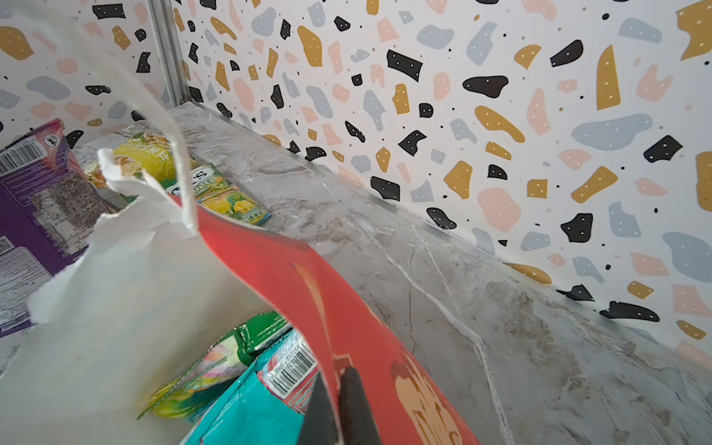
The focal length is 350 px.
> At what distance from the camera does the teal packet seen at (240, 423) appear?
Depth: 25.1cm.
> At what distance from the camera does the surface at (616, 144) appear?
Depth: 37.3cm.
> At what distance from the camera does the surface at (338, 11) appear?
Depth: 45.8cm.
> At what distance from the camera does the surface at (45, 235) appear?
Depth: 27.7cm.
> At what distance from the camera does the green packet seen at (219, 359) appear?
Depth: 26.9cm.
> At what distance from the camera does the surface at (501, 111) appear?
Depth: 41.7cm.
